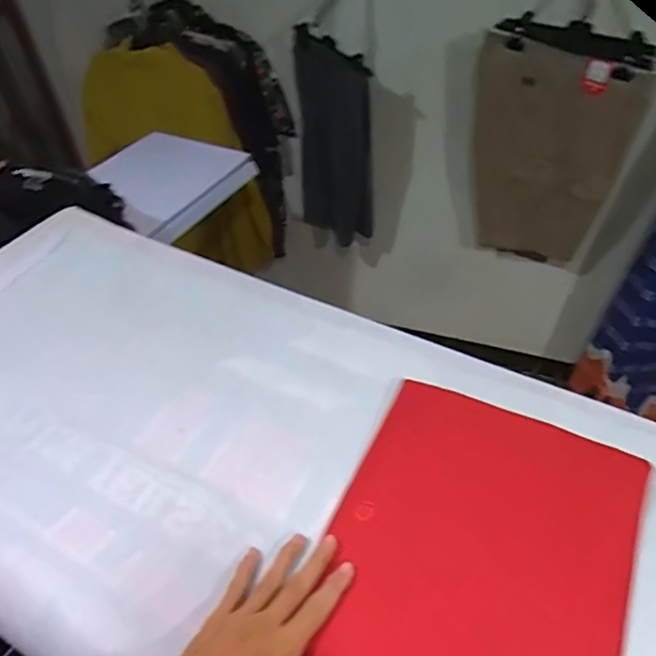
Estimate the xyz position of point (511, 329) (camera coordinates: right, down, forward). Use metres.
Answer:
(0.609, 0.005, 1.799)

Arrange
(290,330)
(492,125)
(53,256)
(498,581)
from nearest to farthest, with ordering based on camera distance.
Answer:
1. (498,581)
2. (290,330)
3. (53,256)
4. (492,125)

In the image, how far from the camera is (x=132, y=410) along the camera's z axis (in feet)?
2.037

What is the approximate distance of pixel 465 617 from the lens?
1.485 feet

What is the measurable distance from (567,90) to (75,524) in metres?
1.257

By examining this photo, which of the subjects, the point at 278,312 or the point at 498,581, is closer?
the point at 498,581

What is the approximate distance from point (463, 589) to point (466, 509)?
0.071 meters

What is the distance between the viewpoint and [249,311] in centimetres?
67.2

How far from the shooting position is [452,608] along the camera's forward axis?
459 millimetres

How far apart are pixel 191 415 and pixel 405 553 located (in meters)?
0.270

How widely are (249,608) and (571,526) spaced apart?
29.4 cm

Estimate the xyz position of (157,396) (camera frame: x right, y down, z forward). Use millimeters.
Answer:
(-197, 79, 630)

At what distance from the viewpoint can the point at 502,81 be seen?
4.111 feet

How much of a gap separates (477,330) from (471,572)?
144.6 cm

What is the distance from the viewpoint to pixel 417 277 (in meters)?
1.831

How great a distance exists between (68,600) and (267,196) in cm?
140.2

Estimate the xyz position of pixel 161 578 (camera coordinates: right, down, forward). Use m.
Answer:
(-0.148, 0.223, 0.485)

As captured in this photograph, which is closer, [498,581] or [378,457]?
[498,581]

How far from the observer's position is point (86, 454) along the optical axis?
23.05 inches

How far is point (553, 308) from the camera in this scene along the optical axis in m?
1.684

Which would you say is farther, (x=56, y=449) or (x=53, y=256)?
(x=53, y=256)

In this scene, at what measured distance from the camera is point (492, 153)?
1.382 meters

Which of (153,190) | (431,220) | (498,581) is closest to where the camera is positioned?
(498,581)
